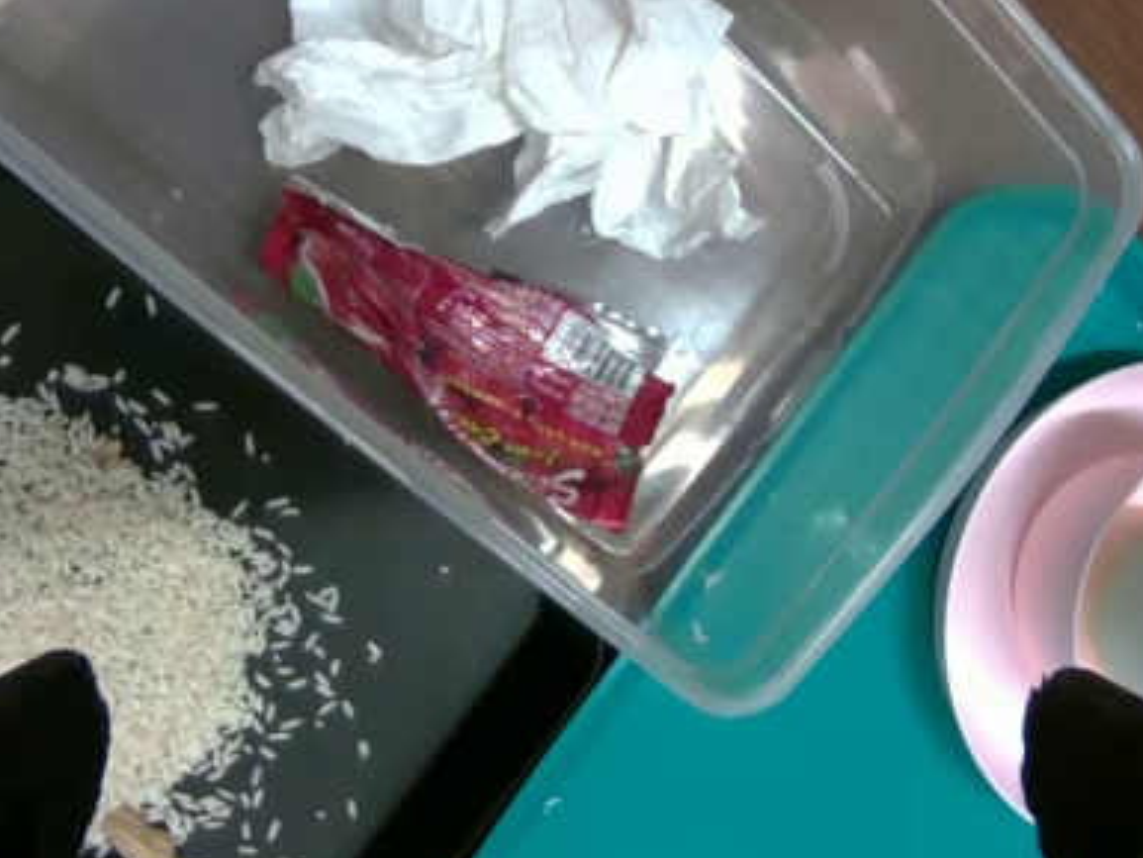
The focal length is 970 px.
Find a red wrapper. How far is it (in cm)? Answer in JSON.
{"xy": [523, 363], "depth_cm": 30.4}
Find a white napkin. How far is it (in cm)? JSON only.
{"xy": [491, 34], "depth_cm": 26.2}
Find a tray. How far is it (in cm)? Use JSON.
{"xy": [820, 797], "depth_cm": 35.5}
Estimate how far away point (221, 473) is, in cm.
30.0
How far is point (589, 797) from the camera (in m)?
0.34
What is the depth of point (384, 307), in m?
0.28
